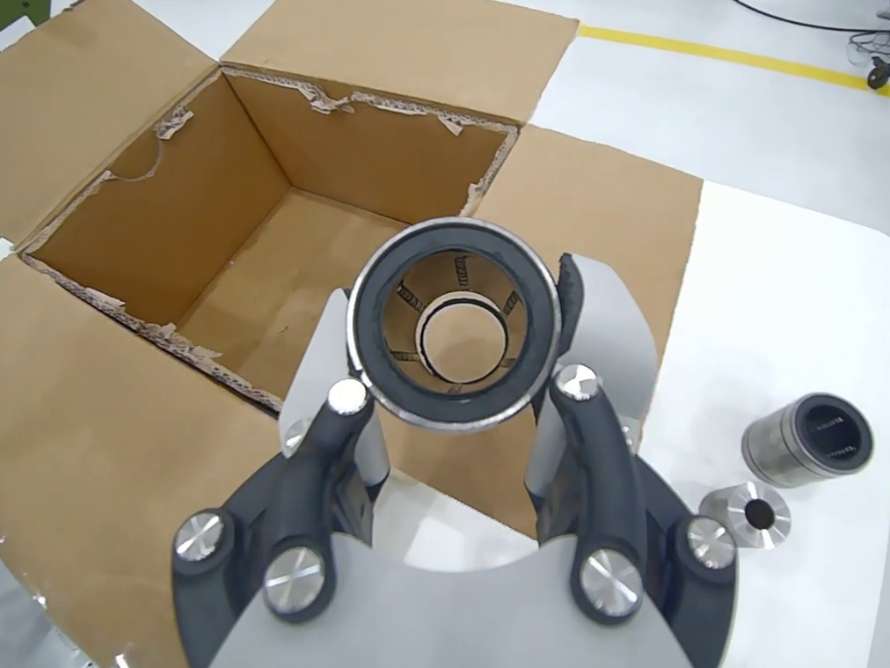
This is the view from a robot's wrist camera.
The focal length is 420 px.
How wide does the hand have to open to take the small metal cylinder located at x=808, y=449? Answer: Around 2.0 inches across.
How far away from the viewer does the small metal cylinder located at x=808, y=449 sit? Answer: Estimated at 9.6 inches.
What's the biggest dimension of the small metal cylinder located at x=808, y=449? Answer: 3.3 inches or so.
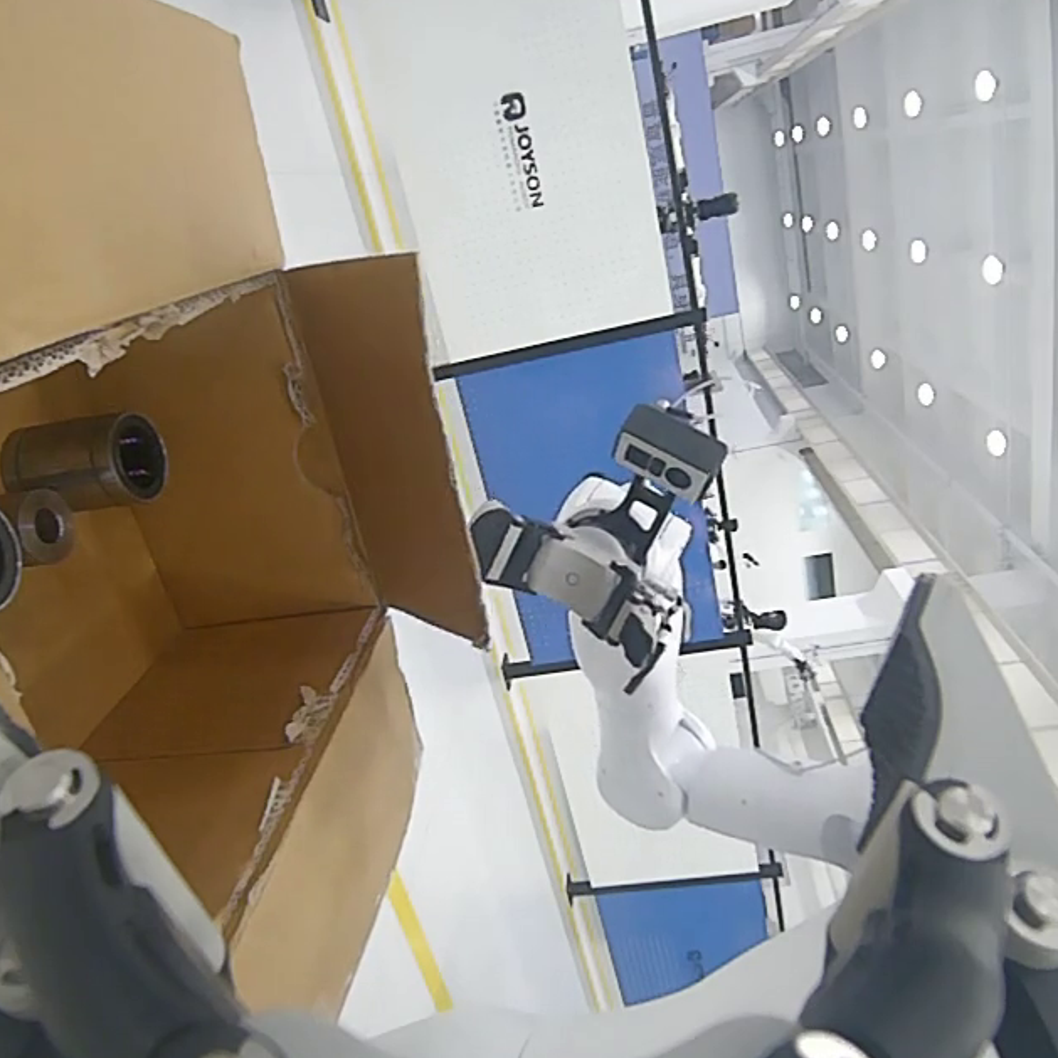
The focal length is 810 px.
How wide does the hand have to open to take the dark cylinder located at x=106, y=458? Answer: Around 1.9 inches across.
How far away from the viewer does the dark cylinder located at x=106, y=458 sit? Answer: Estimated at 16.3 inches.
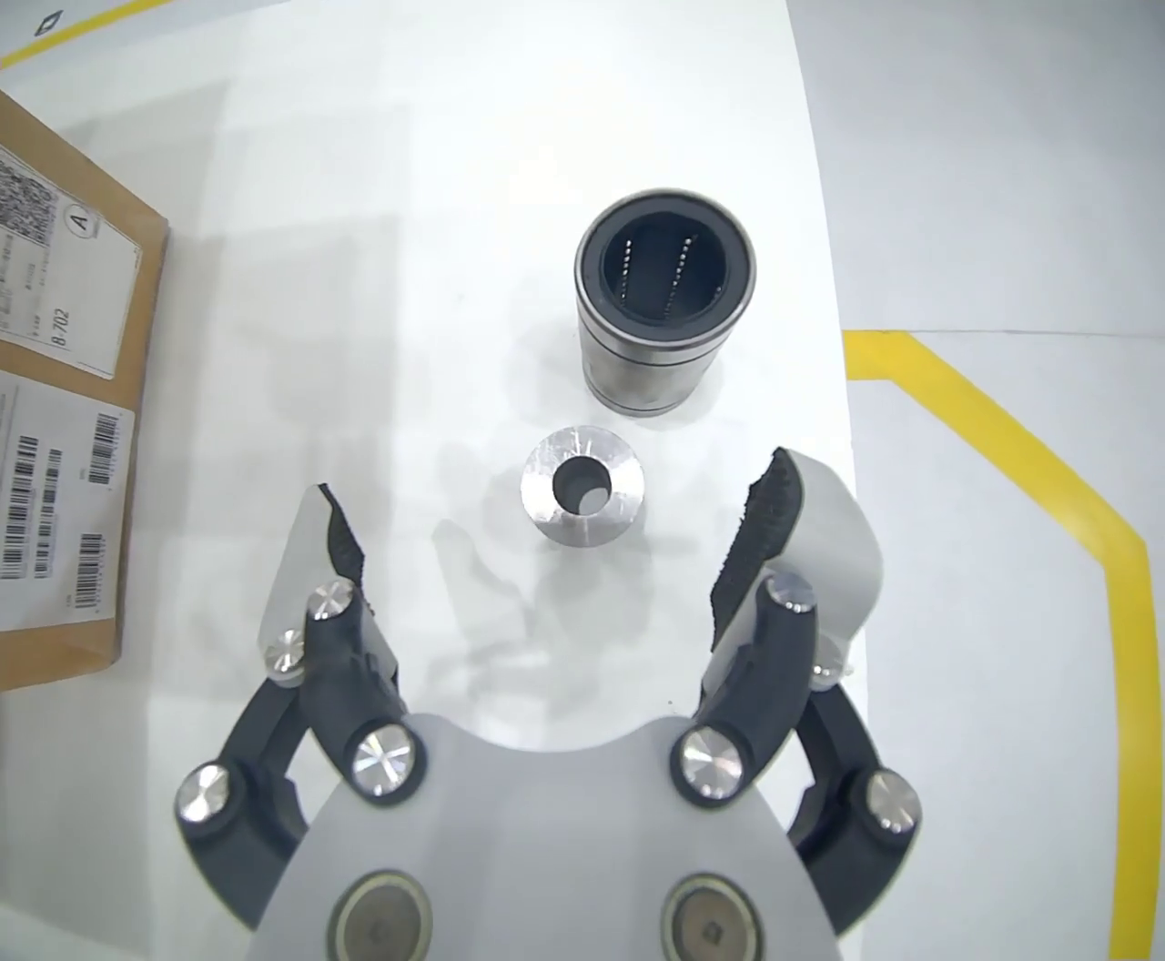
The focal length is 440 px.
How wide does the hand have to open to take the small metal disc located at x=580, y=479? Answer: Around 1.5 inches across.
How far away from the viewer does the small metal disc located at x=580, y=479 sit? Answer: Estimated at 5.7 inches.
